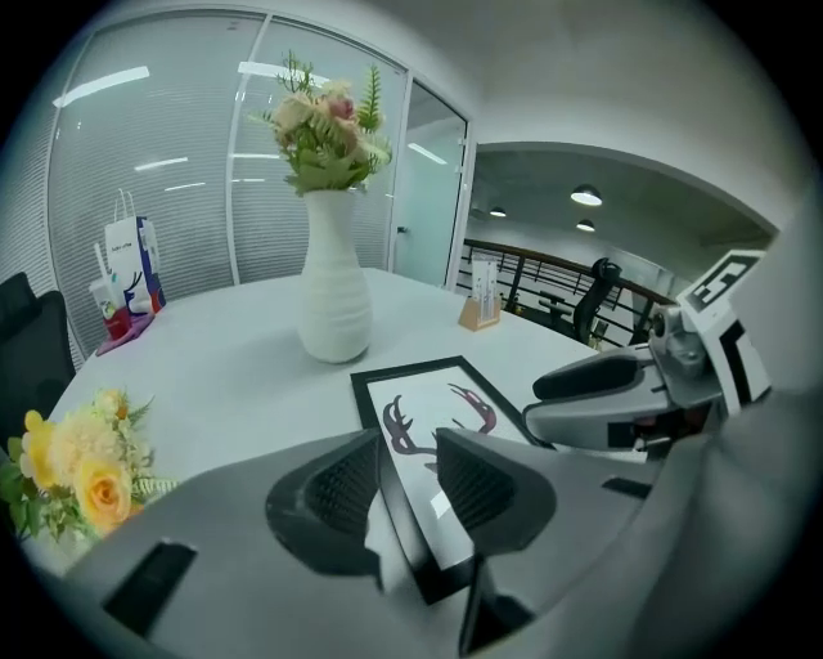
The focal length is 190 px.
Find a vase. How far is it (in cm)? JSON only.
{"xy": [336, 303], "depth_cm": 20.2}
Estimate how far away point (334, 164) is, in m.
0.13
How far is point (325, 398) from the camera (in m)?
0.19
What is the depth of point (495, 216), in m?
4.87
